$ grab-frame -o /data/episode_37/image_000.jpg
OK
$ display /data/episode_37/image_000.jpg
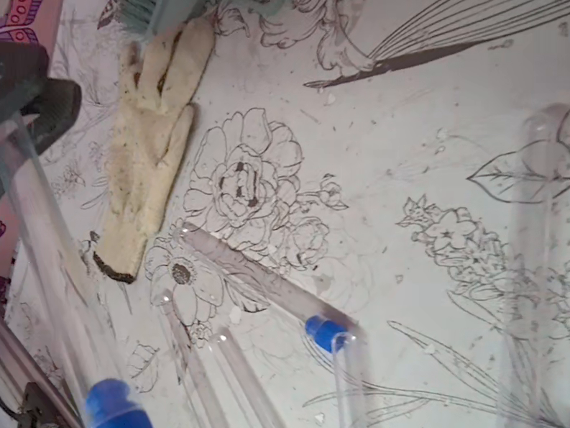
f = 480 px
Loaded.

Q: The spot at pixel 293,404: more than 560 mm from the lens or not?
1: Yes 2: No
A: 2: No
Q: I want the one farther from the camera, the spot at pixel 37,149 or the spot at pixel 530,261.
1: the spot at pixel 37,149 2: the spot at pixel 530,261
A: 2: the spot at pixel 530,261
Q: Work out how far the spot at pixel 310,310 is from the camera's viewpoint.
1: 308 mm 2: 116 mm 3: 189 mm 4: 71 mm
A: 1: 308 mm
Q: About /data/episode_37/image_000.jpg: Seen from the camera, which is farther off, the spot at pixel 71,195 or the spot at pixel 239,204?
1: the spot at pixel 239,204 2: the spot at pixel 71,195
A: 2: the spot at pixel 71,195
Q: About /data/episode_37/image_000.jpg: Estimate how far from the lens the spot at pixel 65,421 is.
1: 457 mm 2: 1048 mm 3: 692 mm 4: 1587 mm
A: 1: 457 mm
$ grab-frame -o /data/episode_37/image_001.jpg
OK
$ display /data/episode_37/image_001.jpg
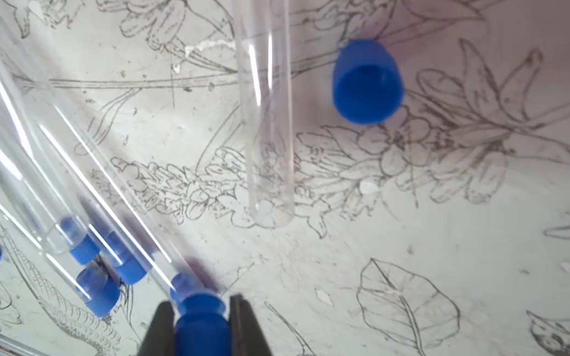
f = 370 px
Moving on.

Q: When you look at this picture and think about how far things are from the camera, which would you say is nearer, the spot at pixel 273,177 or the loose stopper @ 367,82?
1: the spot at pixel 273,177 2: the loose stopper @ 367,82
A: 2: the loose stopper @ 367,82
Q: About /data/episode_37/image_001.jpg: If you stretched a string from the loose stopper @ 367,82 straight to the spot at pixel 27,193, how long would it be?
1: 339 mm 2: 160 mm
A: 2: 160 mm
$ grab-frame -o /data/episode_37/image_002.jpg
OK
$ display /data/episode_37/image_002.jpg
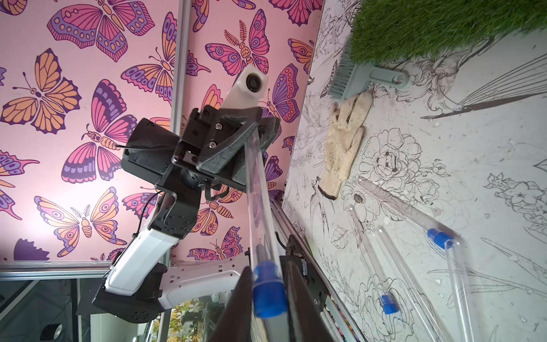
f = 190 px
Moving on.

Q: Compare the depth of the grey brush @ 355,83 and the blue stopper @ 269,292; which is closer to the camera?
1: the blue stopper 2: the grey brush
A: 1: the blue stopper
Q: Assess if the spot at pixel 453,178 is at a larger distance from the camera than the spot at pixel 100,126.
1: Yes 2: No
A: 2: No
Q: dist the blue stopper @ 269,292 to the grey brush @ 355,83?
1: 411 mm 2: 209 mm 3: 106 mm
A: 1: 411 mm
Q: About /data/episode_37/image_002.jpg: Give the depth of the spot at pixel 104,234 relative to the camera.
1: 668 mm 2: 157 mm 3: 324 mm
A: 1: 668 mm
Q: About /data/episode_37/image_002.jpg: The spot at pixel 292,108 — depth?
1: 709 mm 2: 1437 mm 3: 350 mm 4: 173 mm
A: 1: 709 mm
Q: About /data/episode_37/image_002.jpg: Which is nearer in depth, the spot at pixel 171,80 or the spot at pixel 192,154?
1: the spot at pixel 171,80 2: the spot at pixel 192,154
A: 2: the spot at pixel 192,154
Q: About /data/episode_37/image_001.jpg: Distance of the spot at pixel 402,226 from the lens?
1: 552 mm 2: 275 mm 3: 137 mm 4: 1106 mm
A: 3: 137 mm
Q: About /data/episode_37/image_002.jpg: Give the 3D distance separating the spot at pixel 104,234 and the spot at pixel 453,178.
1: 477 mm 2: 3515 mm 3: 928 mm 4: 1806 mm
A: 3: 928 mm
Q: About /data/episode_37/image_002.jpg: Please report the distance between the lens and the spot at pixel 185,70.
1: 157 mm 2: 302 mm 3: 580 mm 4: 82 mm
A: 3: 580 mm
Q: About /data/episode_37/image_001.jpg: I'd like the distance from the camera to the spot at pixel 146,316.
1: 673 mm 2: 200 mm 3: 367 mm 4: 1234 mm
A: 2: 200 mm
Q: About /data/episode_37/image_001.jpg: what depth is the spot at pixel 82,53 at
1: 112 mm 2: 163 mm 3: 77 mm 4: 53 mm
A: 1: 112 mm
